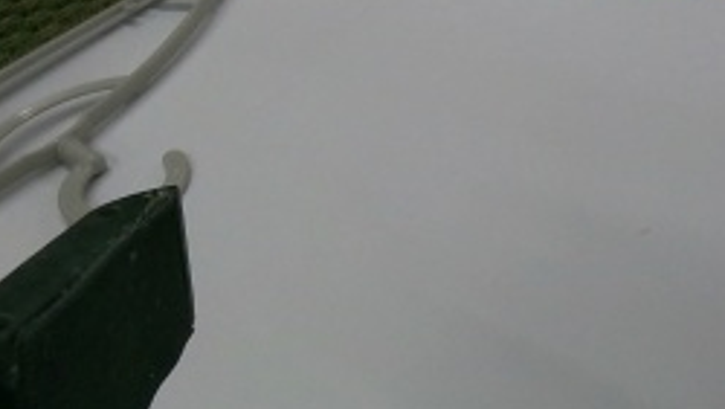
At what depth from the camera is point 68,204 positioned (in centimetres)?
32.2

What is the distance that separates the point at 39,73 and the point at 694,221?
406mm

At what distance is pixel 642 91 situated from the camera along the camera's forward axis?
309 millimetres

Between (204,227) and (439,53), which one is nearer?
(204,227)

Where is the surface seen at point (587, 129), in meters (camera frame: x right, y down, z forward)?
(0.111, -0.037, 0.299)

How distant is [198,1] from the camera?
0.441 meters

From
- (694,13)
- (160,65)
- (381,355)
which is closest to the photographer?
(381,355)

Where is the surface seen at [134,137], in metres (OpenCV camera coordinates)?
(-0.125, -0.038, 0.361)

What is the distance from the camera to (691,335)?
218 millimetres

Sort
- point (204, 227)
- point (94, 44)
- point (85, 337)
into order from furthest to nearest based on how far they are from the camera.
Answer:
point (94, 44)
point (204, 227)
point (85, 337)

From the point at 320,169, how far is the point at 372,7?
0.154m

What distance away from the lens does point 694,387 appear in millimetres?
205

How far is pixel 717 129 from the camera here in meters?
0.282

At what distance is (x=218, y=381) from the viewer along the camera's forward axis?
0.803 ft

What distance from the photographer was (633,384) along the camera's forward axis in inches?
8.30

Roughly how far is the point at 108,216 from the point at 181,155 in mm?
264

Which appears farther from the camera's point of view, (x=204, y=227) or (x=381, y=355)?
(x=204, y=227)

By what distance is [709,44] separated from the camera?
32.6 centimetres

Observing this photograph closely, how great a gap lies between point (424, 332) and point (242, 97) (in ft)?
0.637

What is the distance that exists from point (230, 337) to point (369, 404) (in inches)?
2.57

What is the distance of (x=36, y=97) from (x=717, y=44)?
1.340 feet

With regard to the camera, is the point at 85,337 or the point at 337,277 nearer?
the point at 85,337

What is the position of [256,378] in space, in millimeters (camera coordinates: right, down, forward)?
(-39, 65, 242)
